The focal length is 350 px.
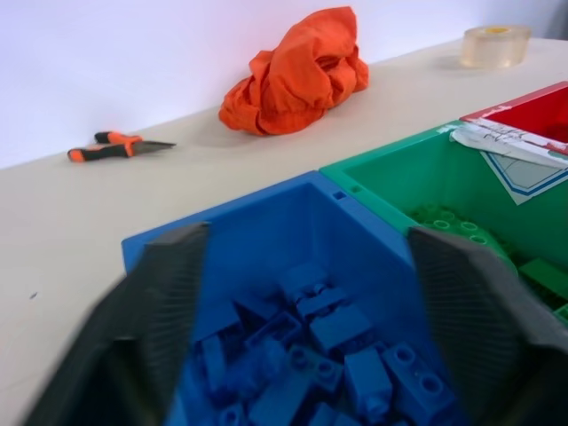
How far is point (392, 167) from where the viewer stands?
23.6cm

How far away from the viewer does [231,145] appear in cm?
47.2

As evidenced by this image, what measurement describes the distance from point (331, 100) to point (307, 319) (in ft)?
1.12

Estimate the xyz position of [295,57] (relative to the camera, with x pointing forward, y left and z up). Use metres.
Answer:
(0.436, -0.015, 0.196)

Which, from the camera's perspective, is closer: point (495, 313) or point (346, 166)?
point (495, 313)

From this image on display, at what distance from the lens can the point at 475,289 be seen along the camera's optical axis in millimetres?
68

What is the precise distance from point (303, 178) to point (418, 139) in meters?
0.09

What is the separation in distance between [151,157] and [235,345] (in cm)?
35.4

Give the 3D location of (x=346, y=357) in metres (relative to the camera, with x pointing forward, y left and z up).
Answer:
(0.172, -0.031, -0.070)

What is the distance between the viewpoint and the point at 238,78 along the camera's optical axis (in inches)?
22.92

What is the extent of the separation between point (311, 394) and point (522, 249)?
0.561 ft

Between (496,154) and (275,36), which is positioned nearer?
(496,154)

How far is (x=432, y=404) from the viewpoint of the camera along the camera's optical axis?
14.9 centimetres

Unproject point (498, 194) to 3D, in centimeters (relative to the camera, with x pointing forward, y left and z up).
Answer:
(23.5, -14.5, 1.3)

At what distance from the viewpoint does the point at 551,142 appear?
0.21 m

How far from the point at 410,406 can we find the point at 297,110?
1.274 feet

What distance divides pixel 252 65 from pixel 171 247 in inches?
18.25

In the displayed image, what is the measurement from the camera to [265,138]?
0.48 metres

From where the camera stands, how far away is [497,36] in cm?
57.3

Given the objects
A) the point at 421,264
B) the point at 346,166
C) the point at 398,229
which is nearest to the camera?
the point at 421,264

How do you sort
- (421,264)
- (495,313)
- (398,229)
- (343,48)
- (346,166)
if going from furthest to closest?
1. (343,48)
2. (346,166)
3. (398,229)
4. (421,264)
5. (495,313)

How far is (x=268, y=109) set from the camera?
47.5 cm

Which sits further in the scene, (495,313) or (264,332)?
(264,332)
